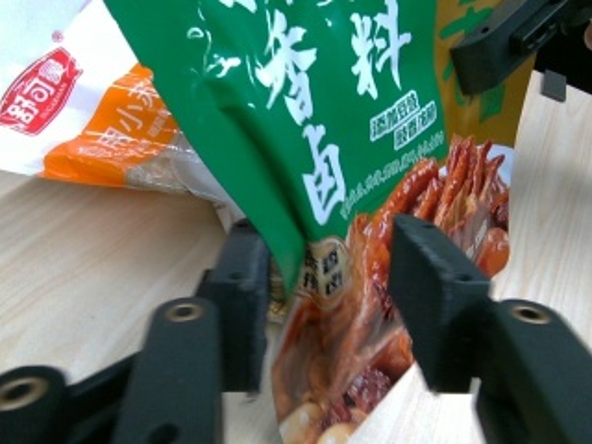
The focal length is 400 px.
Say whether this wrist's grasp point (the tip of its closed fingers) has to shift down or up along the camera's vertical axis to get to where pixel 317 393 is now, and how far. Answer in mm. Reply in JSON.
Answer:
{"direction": "down", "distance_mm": 46}

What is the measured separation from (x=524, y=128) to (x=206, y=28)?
1.020 ft

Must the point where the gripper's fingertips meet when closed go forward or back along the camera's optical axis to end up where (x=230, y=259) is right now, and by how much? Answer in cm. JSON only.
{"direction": "back", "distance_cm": 3.4}

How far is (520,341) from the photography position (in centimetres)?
6.1

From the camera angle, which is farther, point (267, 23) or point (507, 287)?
point (507, 287)

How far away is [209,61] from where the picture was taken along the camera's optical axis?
8.6cm

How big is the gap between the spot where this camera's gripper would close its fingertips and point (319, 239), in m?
0.004

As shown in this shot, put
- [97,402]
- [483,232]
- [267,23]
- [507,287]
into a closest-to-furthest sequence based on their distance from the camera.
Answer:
[97,402] < [267,23] < [483,232] < [507,287]

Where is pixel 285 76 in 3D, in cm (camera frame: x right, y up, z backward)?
(-0.3, 3.6, -9.9)

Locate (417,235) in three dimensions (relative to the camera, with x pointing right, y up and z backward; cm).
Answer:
(2.7, -0.3, -9.0)

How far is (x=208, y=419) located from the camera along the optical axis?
0.157ft

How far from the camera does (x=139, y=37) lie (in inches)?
3.15

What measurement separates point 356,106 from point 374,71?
0.042 ft

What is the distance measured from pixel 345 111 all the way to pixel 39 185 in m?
0.179

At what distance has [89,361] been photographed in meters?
0.166

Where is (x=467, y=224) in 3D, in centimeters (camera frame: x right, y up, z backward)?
(7.5, -0.1, -17.6)

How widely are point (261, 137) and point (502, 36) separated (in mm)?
110

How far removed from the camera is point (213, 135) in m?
0.092

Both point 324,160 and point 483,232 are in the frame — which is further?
point 483,232

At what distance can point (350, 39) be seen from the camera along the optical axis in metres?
0.111

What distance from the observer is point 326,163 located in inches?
4.41

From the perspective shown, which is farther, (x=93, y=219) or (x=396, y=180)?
(x=93, y=219)

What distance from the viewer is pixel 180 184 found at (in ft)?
0.576

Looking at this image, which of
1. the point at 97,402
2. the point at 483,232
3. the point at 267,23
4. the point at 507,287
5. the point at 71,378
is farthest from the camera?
the point at 507,287

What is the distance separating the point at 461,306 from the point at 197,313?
1.87 inches

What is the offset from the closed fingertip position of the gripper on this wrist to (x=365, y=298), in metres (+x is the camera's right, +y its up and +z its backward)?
(0.013, -0.018, -0.019)
